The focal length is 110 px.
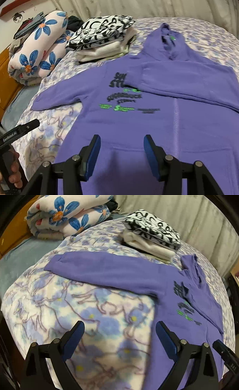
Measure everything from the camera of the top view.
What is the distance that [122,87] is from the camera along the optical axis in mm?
301

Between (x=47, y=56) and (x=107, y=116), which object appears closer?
(x=107, y=116)

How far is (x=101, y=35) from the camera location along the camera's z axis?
389 millimetres

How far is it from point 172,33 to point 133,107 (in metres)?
0.461

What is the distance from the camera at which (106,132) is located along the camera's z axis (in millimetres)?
214

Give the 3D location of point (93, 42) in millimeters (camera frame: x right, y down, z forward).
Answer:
(-117, -251, 428)

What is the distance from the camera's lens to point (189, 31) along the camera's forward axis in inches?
18.47

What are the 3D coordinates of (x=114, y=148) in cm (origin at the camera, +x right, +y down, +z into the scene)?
(-1.1, 9.4, 18.2)

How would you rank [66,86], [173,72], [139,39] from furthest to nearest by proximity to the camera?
1. [139,39]
2. [66,86]
3. [173,72]

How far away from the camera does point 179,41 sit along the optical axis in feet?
1.167

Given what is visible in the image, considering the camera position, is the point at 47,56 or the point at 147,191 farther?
the point at 47,56

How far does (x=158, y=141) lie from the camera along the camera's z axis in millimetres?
170

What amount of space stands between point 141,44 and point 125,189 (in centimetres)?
55.3

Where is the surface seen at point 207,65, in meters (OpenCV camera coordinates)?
(0.293, -0.120, 0.258)

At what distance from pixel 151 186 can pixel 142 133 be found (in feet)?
0.328

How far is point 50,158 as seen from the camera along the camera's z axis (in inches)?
7.97

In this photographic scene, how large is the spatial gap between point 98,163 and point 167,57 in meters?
0.378

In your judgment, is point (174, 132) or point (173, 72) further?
point (173, 72)

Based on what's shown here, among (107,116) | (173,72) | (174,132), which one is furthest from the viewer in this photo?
(173,72)

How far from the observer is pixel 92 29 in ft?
1.511

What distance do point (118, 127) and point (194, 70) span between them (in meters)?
0.280

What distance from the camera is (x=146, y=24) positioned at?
27.16 inches

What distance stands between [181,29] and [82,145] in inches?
31.62
